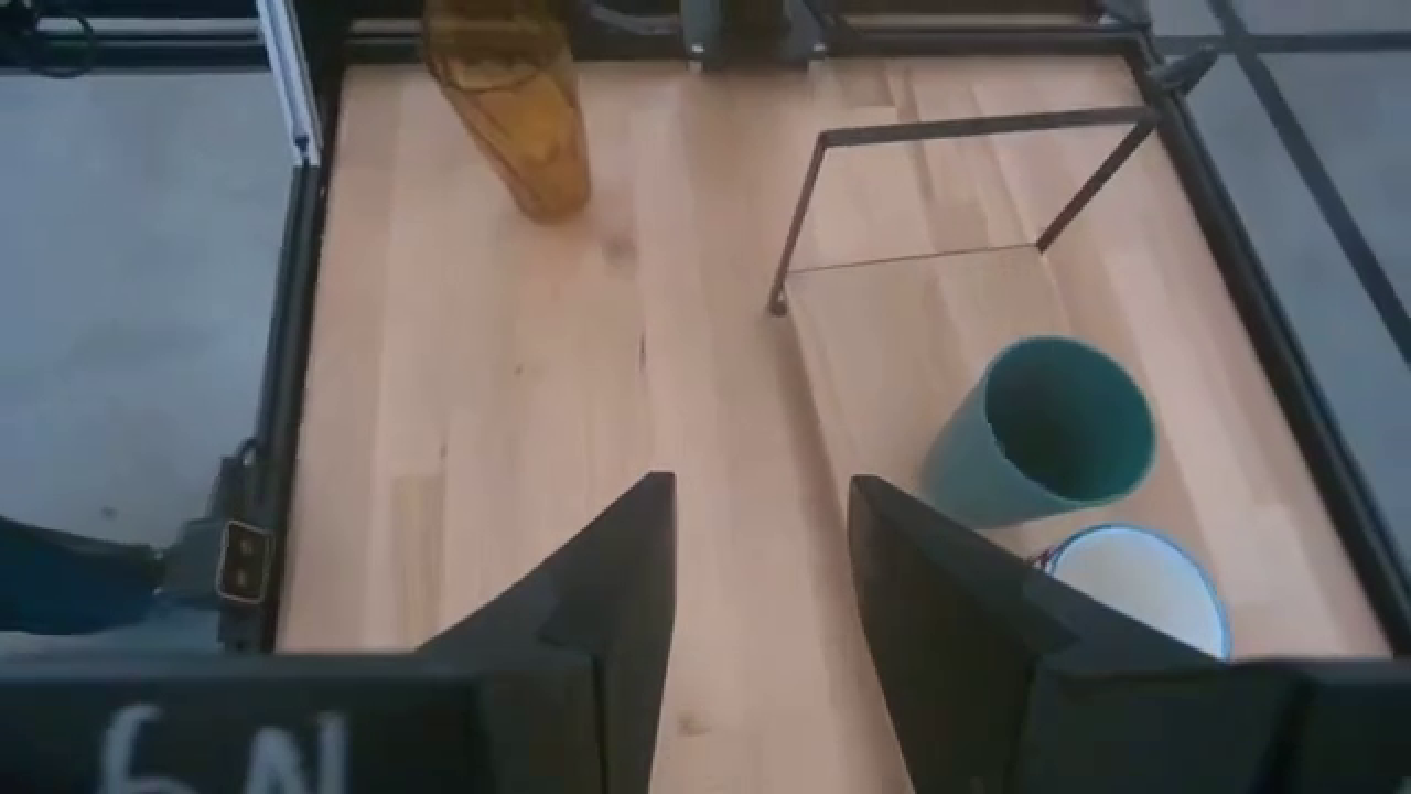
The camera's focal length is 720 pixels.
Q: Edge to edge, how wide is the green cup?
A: roughly 11.2 centimeters
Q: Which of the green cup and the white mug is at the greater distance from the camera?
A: the green cup
